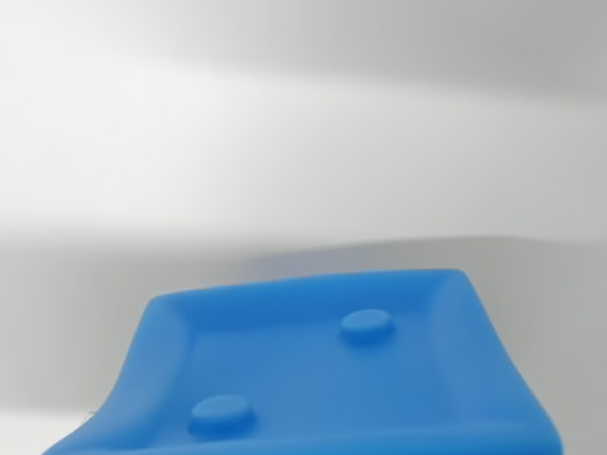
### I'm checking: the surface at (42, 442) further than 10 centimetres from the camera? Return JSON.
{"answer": true}

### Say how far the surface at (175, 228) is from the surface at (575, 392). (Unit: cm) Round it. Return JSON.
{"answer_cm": 9}

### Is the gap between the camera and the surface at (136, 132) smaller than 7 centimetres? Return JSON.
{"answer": false}

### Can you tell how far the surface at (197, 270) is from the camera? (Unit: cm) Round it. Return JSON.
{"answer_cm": 13}

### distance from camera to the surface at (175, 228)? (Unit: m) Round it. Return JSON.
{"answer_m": 0.13}

